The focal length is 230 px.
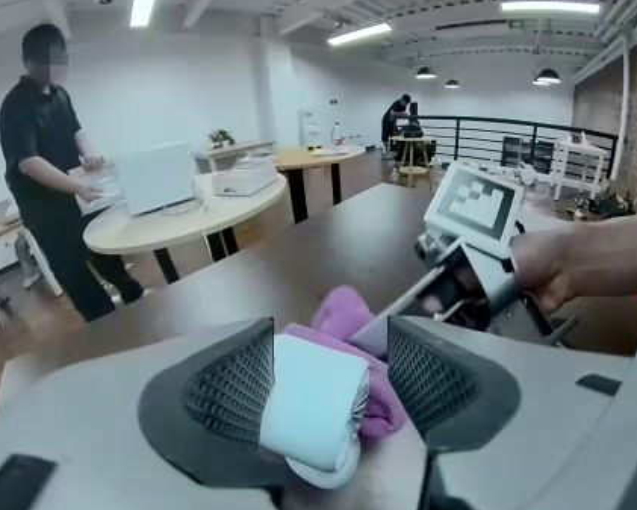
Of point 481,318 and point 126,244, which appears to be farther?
point 126,244

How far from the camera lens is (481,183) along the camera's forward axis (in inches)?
5.74

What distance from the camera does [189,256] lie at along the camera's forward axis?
77.23 inches

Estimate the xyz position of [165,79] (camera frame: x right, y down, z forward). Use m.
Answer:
(-2.133, -2.253, 2.224)

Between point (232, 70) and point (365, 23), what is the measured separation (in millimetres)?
2673

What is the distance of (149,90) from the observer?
215.9 cm

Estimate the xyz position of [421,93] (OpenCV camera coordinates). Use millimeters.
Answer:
(2485, -3816, 4328)

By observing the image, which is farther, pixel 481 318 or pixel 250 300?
pixel 250 300

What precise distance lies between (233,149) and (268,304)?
2905 mm

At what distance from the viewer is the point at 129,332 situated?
1.099 ft

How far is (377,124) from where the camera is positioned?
4.877 metres

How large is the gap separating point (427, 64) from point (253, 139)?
14.654ft

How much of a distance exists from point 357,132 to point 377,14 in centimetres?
253.0

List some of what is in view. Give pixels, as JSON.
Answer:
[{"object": "small pale-blue-and-white rounded plastic fan", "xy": [312, 413]}]

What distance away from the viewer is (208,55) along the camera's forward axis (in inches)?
94.34

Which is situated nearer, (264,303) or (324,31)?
(264,303)

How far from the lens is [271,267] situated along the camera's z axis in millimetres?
468

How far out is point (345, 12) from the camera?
2.564m
